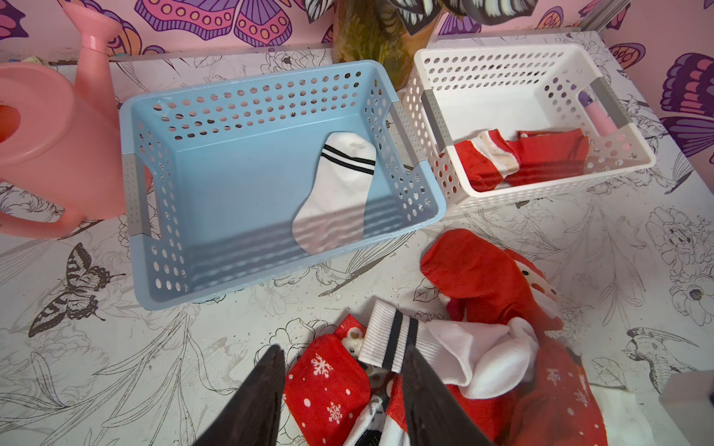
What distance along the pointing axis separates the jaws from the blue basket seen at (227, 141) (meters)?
0.292 meters
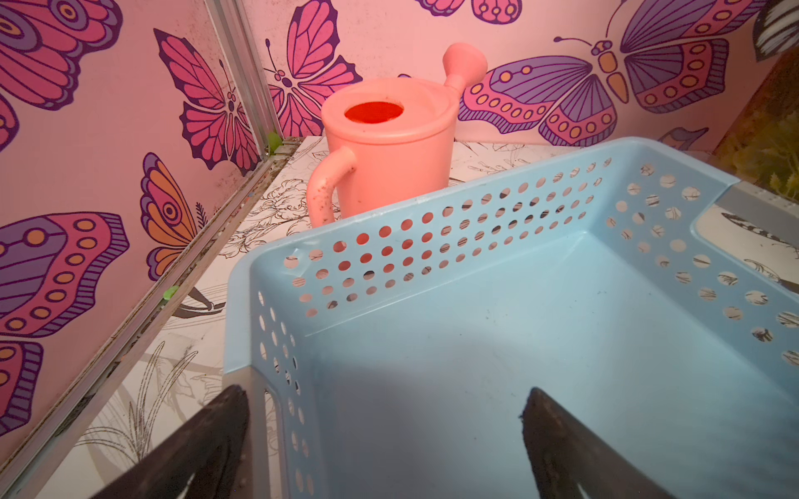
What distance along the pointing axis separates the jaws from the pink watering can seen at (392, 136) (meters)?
0.112 meters
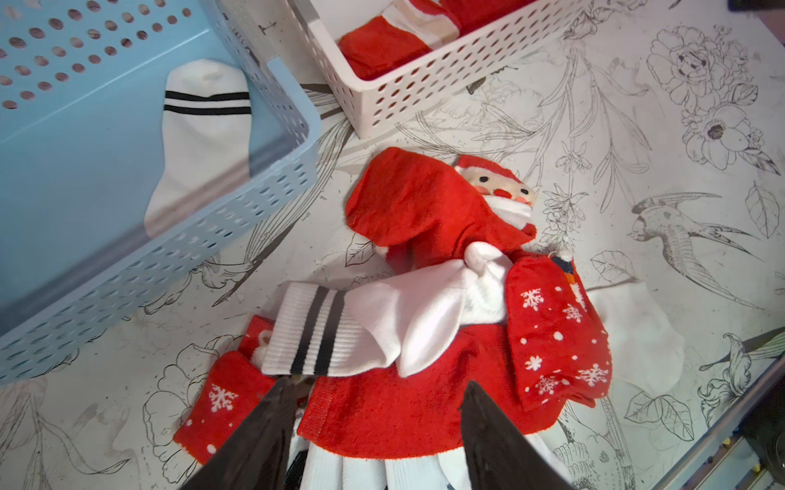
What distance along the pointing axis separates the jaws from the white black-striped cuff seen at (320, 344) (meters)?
0.084 meters
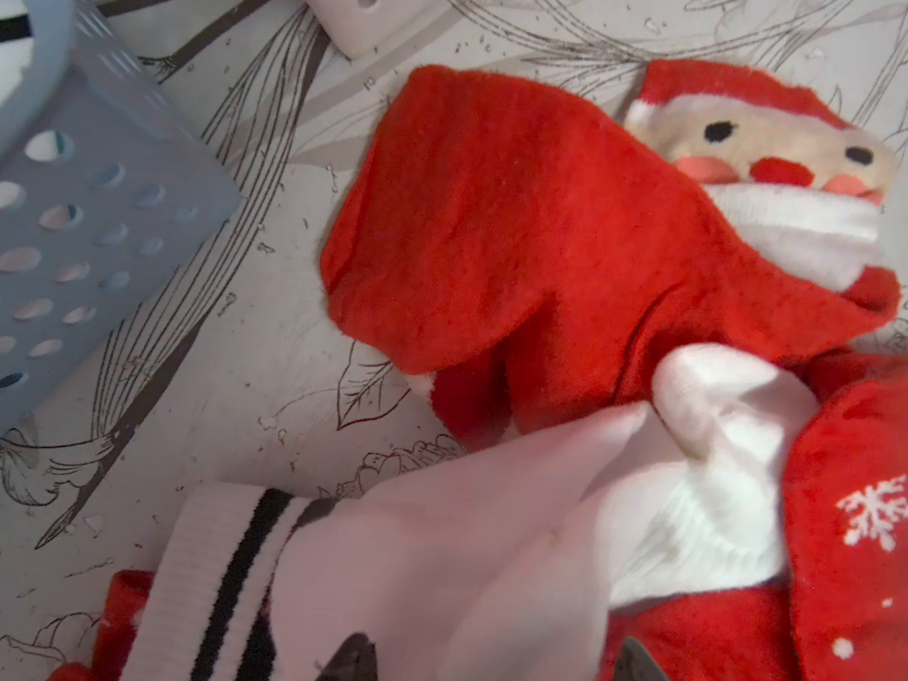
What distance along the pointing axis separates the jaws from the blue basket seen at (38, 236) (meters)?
0.061 meters
